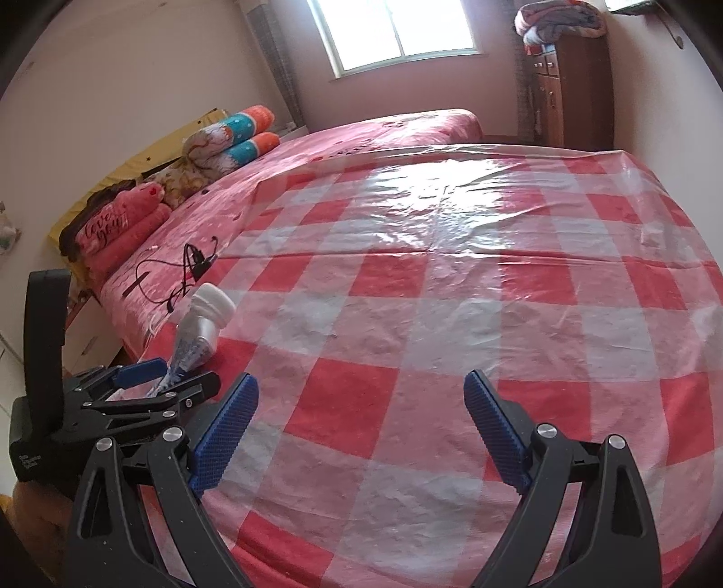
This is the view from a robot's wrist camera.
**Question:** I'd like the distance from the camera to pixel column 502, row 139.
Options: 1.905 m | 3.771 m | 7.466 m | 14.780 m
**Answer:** 1.905 m

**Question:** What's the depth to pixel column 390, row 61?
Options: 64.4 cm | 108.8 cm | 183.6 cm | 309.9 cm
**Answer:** 183.6 cm

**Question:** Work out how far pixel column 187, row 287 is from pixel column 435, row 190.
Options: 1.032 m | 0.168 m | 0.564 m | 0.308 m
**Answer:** 0.564 m

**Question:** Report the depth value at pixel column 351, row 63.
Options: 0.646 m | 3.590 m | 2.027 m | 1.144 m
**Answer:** 2.027 m

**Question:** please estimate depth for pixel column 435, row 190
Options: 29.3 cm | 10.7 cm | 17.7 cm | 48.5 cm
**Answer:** 29.3 cm

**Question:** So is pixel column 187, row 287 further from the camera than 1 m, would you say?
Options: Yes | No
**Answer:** No

